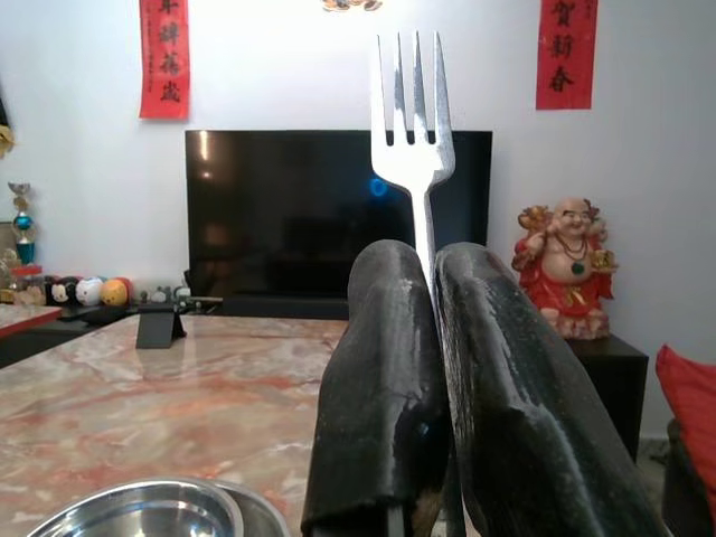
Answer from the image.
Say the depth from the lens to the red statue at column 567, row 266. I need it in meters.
1.379 meters.

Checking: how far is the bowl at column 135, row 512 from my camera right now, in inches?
12.4 inches.

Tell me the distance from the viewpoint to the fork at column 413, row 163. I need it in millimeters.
121 millimeters.

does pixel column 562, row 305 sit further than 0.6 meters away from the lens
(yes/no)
Yes.

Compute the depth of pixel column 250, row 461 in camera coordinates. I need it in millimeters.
442 millimeters.

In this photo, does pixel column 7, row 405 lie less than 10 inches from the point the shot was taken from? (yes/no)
No.

